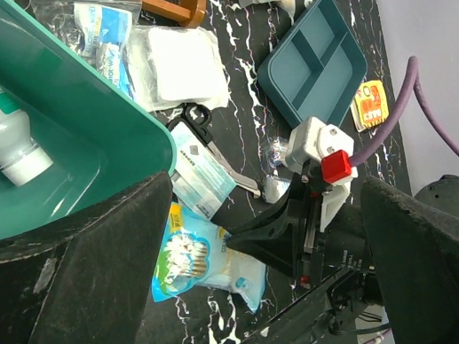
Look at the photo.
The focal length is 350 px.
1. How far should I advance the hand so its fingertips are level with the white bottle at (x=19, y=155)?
about 6.1 centimetres
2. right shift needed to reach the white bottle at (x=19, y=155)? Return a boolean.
false
